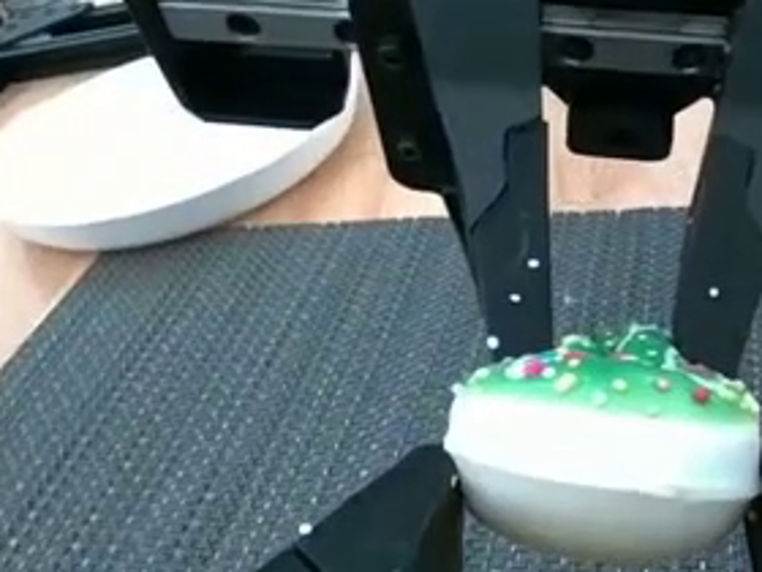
Question: How wide do my fingers need to spread to hold the donut (m)?
Answer: about 0.035 meters

Question: Looking at this photo, what's the depth of the donut (m)?
Answer: about 0.095 meters

